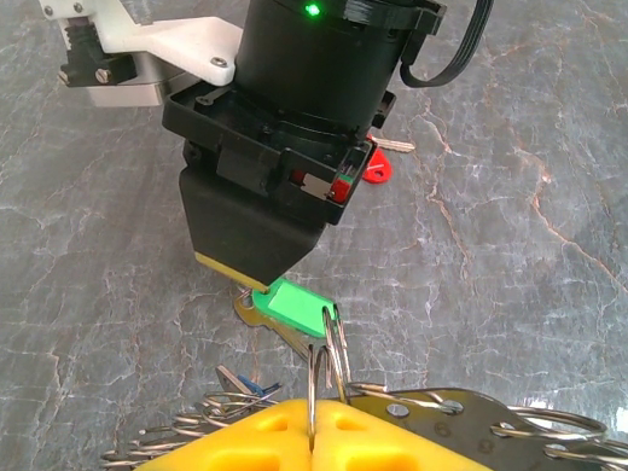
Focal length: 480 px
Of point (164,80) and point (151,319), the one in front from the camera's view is point (164,80).
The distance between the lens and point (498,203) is 29.9 cm.
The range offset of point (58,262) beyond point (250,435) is 17.7 cm.
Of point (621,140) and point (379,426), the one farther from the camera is point (621,140).
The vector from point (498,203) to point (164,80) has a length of 21.0 cm.
